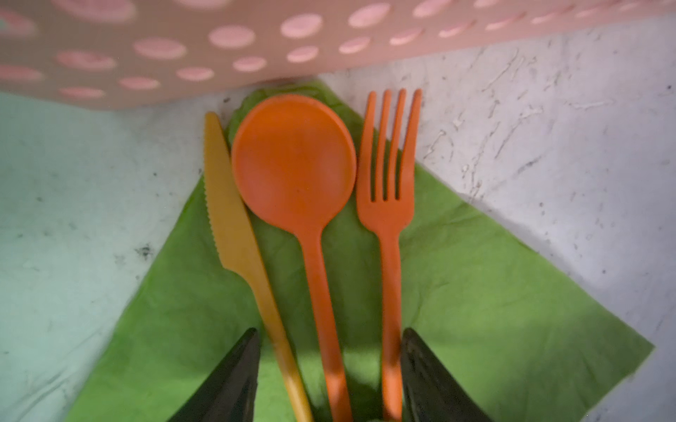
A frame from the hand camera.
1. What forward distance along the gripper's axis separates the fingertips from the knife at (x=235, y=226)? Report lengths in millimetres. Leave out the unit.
15
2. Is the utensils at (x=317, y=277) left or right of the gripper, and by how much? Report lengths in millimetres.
left: 5
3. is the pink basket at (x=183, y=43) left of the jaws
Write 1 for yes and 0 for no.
1
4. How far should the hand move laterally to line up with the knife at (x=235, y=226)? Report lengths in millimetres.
left: 35
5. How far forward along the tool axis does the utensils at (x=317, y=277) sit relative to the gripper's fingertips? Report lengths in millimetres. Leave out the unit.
8
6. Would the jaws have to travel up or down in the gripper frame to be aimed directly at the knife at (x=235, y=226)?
up
